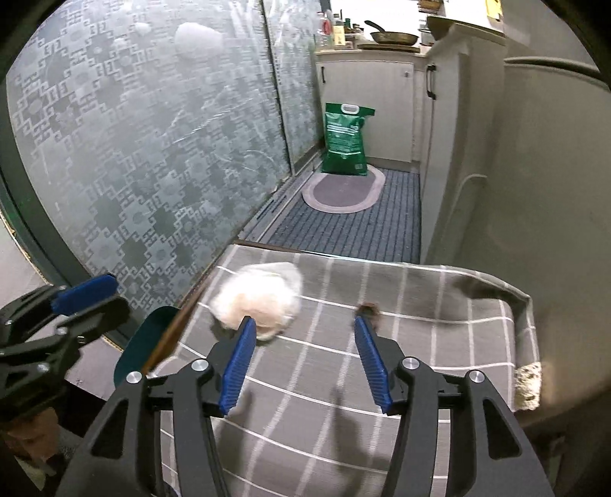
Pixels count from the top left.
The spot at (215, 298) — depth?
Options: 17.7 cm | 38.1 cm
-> 17.7 cm
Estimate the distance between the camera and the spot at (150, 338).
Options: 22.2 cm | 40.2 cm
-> 40.2 cm
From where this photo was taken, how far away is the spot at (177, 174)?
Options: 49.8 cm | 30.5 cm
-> 49.8 cm
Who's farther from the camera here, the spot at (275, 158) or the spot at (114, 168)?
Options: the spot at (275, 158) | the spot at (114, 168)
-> the spot at (275, 158)
